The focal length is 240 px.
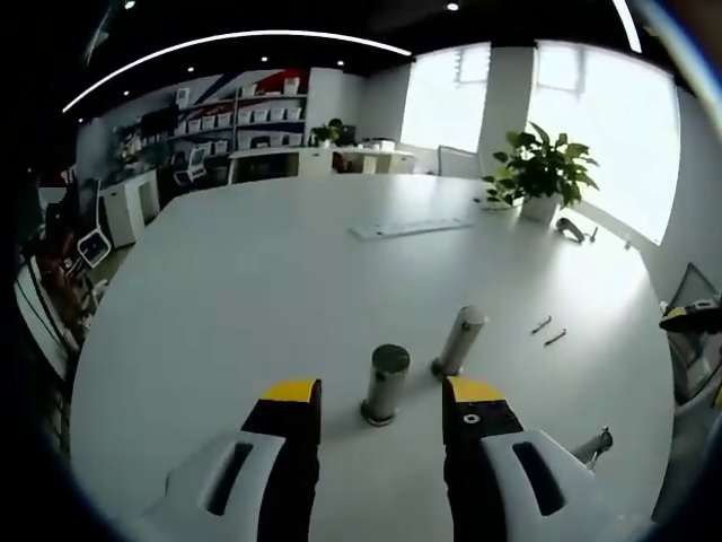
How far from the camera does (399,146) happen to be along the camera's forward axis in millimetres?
3861

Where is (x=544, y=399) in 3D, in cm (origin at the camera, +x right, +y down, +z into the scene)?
(14.9, 10.9, 15.4)

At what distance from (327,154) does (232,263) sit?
2.622m

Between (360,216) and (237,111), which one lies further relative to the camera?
(237,111)

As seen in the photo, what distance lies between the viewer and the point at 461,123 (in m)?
2.699

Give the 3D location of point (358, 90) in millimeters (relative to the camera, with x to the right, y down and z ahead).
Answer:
(-439, -4200, 4221)

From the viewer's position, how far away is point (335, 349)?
0.634 ft

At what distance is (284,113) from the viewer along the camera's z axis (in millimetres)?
3689

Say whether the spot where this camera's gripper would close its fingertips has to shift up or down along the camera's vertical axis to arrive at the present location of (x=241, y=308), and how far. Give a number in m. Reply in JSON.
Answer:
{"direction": "up", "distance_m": 0.025}

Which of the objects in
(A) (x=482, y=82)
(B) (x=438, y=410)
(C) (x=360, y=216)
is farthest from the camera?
(A) (x=482, y=82)

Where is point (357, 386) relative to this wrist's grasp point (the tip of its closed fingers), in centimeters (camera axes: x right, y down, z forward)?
(-1.9, 2.4, 5.0)

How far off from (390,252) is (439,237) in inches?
4.91

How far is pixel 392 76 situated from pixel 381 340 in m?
5.196

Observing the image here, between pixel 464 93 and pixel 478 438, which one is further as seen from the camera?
pixel 464 93

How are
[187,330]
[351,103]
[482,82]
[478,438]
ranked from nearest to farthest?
1. [478,438]
2. [187,330]
3. [482,82]
4. [351,103]

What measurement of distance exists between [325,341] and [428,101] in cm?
415.1

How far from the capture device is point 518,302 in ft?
0.911

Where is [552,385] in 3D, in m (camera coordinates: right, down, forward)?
(0.166, 0.104, 0.166)

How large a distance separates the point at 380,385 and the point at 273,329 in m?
0.129

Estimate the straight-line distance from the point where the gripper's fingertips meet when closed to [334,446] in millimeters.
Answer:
59

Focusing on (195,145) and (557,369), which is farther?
(195,145)

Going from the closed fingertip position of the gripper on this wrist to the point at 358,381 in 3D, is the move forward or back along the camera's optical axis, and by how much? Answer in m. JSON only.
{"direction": "forward", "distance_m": 0.054}

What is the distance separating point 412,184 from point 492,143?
223.1cm

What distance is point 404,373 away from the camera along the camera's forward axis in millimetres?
113

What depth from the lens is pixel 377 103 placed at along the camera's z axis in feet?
13.349

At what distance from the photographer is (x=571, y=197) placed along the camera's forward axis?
551 millimetres

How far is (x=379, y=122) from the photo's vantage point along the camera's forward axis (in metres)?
4.157
